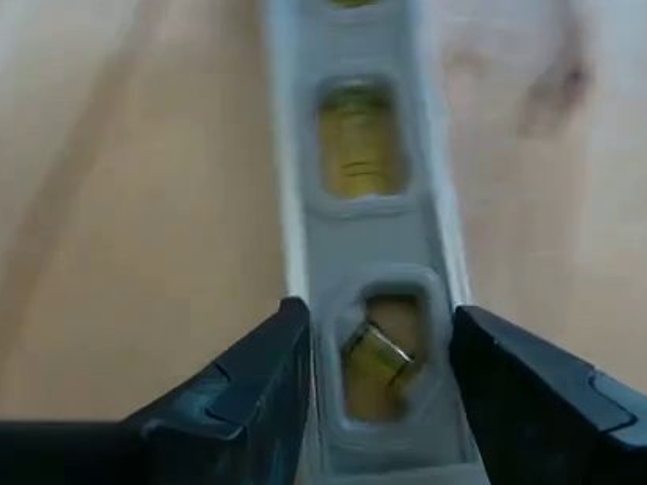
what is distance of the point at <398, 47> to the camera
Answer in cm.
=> Around 13.0 centimeters
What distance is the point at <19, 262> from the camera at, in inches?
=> Around 5.1 inches
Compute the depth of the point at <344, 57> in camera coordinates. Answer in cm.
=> Around 13.1 centimeters
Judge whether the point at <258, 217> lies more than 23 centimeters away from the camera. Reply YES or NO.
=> NO
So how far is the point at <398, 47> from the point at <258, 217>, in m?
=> Around 0.057 meters
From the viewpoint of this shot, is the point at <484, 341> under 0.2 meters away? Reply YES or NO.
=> YES
